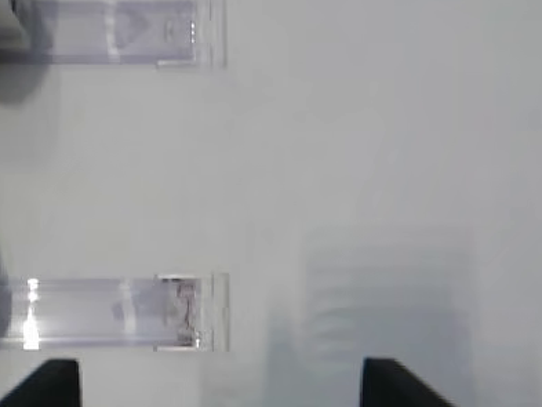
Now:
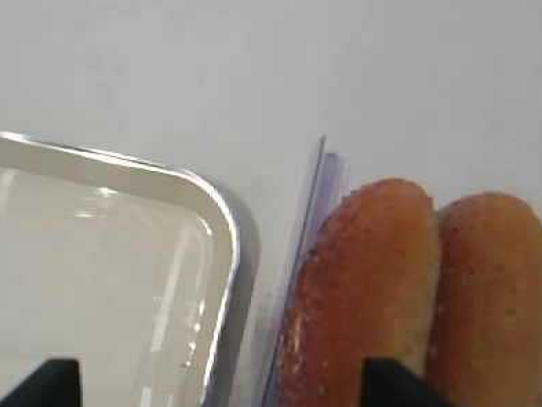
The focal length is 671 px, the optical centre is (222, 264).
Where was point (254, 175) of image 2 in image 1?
out of view
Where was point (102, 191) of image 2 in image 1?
out of view
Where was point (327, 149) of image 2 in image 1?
out of view
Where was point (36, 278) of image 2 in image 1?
out of view
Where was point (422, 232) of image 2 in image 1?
out of view
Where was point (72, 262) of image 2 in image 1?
out of view
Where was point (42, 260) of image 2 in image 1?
out of view
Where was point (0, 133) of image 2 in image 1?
out of view
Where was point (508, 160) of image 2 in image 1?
out of view
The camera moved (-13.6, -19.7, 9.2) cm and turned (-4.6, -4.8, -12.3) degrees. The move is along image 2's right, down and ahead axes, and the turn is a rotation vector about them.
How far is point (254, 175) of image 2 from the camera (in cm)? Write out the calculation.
Match in image 1: out of view, so can't triangulate
Depth by eye ≈ 26.7 cm
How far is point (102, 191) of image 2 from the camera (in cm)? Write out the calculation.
Match in image 1: out of view, so can't triangulate
Depth by eye ≈ 26.8 cm
